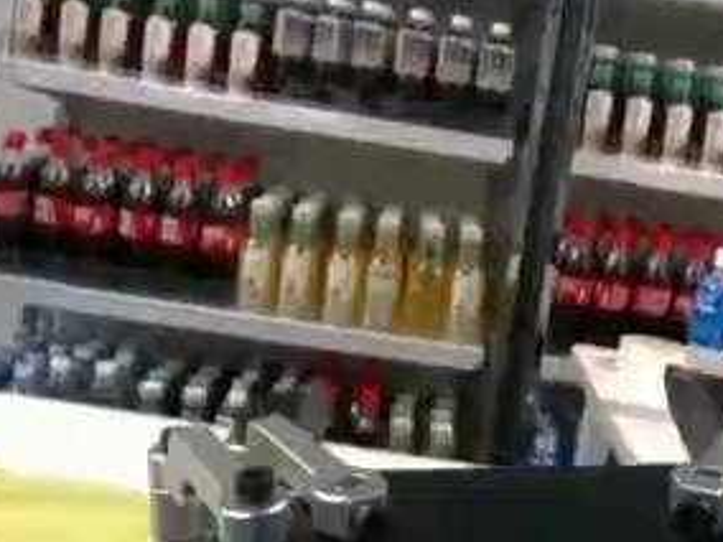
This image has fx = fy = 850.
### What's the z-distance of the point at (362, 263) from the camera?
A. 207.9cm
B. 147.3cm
B

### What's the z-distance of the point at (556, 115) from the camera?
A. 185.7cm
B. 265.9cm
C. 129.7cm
C

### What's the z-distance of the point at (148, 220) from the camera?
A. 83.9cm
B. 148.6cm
B

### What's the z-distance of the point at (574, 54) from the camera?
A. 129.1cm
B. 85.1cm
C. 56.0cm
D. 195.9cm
A

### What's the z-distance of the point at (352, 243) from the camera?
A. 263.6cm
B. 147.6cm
B

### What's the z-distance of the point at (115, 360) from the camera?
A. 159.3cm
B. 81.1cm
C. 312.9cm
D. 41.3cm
A

